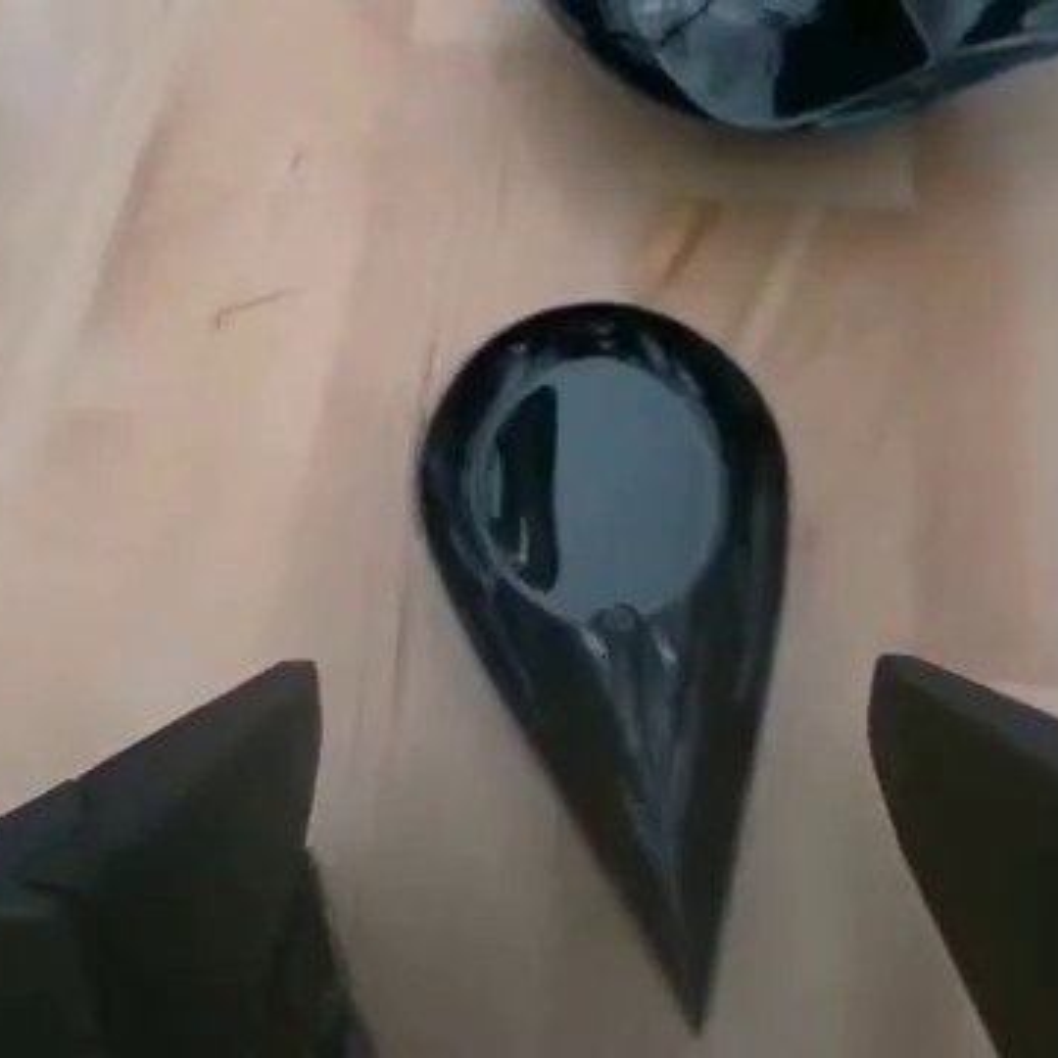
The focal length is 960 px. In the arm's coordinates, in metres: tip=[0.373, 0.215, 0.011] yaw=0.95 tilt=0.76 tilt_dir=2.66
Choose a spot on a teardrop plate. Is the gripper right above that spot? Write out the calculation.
Teardrop plate: at (606, 559)
Where the gripper would land: (603, 695)
Offset right in the picture ≈ 0.000 m
Offset up in the picture ≈ 0.019 m
Picture right, in the arm's axes = (cos(yaw), sin(yaw)) = (cos(0.95), sin(0.95)) = (0.582, 0.813)
Picture up, in the arm's axes = (-sin(yaw), cos(yaw)) = (-0.813, 0.582)
Move = offset right * picture right + offset up * picture up = 0.000 * (0.582, 0.813) + 0.019 * (-0.813, 0.582) = (-0.015, 0.011) m
Target = tip + move = (0.373, 0.215) + (-0.015, 0.011) = (0.358, 0.226) m
Distance to move = sqrt((-0.015)^2 + 0.011^2) = 0.019 m
Lined up (within 0.02 m)? 0.019 < 0.02, so yes
